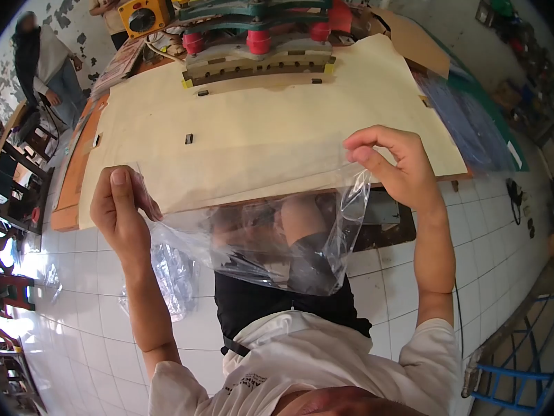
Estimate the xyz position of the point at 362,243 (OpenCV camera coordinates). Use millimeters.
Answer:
(461, 189, 1081)

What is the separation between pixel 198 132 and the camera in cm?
38.0

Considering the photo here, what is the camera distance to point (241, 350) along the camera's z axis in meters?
0.408

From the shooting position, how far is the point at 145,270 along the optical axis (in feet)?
0.703

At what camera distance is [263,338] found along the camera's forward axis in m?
0.430

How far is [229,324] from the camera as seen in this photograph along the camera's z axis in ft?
1.644

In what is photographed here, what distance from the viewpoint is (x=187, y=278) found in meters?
1.073

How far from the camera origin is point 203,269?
118.1 centimetres

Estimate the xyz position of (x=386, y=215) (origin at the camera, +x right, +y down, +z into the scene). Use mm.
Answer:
(610, 39, 1087)

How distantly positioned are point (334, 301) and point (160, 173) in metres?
0.489

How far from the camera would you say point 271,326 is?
0.452 metres

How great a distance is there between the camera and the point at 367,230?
1.107 metres

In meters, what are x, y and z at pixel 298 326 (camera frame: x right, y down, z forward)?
(0.046, 0.260, 0.422)
